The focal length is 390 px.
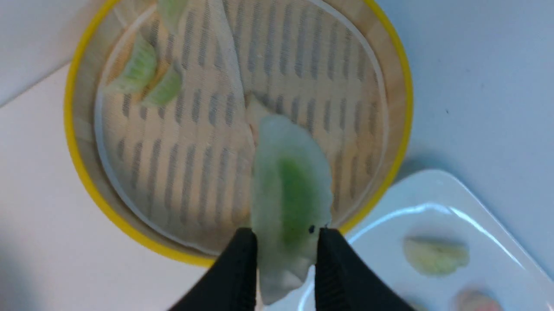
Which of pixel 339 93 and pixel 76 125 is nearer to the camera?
pixel 76 125

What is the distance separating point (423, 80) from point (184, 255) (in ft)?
0.907

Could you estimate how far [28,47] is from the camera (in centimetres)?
29.6

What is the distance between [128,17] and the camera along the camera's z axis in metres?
0.306

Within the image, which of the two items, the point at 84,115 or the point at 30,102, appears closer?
the point at 84,115

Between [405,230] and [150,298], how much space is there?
0.229 m

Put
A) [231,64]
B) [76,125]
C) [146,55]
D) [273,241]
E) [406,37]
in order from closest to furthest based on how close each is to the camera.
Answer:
1. [273,241]
2. [76,125]
3. [146,55]
4. [231,64]
5. [406,37]

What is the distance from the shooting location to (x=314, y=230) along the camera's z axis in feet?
0.360

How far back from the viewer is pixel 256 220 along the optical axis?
110 mm

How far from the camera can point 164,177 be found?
0.314 meters

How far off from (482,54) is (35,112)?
42.3 centimetres

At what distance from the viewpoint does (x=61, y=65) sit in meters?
0.346

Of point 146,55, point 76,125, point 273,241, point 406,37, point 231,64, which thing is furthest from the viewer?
point 406,37

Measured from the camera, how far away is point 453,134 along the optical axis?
379 mm

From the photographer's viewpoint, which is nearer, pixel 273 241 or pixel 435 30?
pixel 273 241

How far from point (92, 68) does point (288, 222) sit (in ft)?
0.821

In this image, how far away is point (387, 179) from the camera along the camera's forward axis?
0.972 feet

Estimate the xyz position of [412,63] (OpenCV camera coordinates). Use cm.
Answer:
(13.1, -9.5, 38.5)

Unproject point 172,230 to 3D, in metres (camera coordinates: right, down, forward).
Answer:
(-0.083, 0.055, 0.306)

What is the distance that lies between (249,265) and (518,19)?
0.438 m

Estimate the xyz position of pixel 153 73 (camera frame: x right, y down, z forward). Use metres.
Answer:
(-0.101, -0.070, 0.315)

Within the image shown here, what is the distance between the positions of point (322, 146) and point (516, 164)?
0.199 meters

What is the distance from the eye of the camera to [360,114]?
1.122 feet
